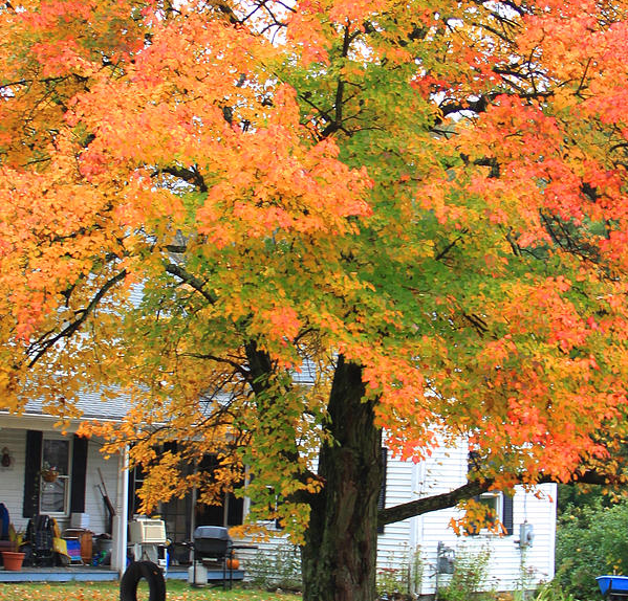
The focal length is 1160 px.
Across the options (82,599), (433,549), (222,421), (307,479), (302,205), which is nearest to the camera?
(302,205)

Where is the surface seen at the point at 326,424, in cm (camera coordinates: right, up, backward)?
(15, -147, -1387)

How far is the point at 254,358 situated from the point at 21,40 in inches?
180

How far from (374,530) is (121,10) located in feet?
23.6

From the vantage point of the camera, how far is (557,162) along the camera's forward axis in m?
11.2

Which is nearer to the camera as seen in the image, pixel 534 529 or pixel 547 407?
pixel 547 407

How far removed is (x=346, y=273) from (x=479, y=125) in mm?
2266

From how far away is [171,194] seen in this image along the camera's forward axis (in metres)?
10.6

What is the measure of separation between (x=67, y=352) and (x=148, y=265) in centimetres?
405

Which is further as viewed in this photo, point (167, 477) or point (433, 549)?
point (433, 549)

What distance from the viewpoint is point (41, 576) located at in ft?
75.1

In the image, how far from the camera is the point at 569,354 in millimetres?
11293

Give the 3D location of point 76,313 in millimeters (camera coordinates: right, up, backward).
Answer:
(-2804, -154, -13696)

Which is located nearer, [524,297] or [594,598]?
[524,297]

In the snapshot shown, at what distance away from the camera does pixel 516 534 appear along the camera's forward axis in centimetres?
2723

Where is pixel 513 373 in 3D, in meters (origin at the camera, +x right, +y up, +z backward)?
(1.87, -0.68, -10.97)

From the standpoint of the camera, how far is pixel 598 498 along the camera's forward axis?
3555cm

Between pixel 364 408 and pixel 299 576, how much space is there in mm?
10858

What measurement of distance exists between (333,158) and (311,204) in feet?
3.08

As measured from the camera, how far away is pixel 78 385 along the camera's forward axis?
1470 cm

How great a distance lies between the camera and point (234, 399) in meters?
16.7

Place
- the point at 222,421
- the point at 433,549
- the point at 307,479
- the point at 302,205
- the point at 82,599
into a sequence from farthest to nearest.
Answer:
the point at 433,549 → the point at 82,599 → the point at 222,421 → the point at 307,479 → the point at 302,205

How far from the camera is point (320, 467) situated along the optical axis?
1502 centimetres
